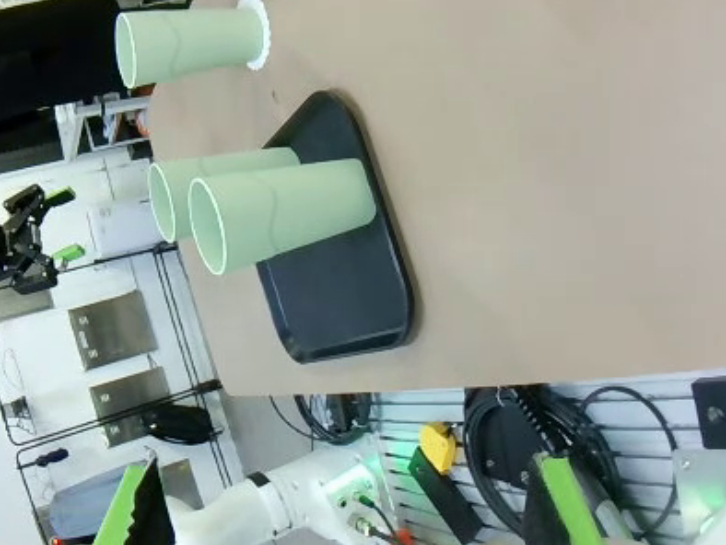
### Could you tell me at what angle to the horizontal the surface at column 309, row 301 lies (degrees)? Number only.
1

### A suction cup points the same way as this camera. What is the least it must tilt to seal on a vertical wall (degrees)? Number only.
30

